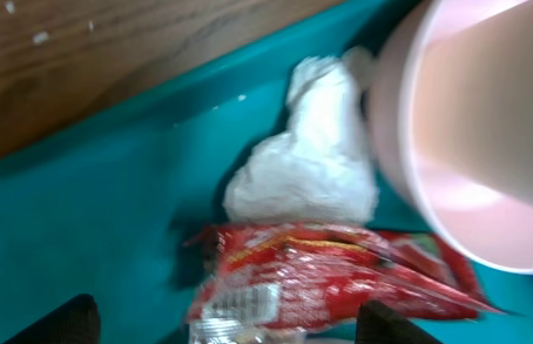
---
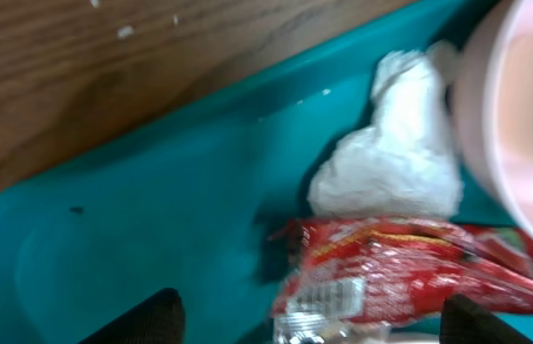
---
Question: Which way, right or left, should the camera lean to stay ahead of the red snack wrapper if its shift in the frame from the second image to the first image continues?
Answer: Left.

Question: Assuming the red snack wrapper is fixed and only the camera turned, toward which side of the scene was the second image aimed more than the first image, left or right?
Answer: Left.

